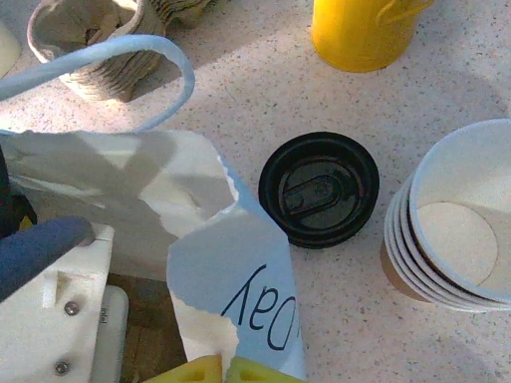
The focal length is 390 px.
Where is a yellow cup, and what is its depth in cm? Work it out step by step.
Pixel: (362, 24)
Edges: (312, 29), (413, 29)
Apparent size = 413 - 312 = 101 px
True size ≈ 8.5 cm
Depth = focal length · true size / apparent size = 390 · 8.5 / 101 = 32.8 cm
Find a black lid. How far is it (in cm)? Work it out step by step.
Pixel: (320, 179)
Edges: (286, 143), (356, 231)
Apparent size = √((356 - 286)² + (231 - 143)²) = 112 px
True size ≈ 8.9 cm
Depth = focal length · true size / apparent size = 390 · 8.9 / 112 = 31.0 cm
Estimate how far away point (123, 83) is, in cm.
35.7
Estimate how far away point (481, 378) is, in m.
0.28
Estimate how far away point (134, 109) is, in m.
0.40
